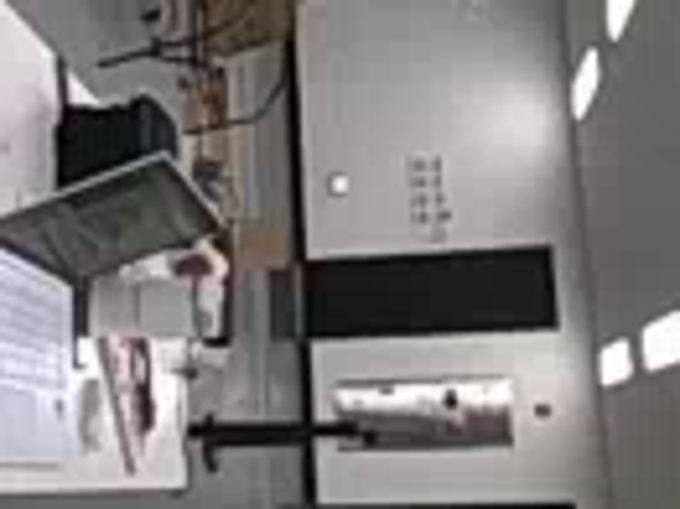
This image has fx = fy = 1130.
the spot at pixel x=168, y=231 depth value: 1.40 m
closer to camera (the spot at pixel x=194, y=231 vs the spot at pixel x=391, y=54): the spot at pixel x=194, y=231
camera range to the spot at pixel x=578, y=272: 8.81 m
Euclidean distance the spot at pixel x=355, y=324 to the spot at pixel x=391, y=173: 1.20 m
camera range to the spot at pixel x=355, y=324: 8.95 m
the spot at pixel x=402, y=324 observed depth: 8.93 m
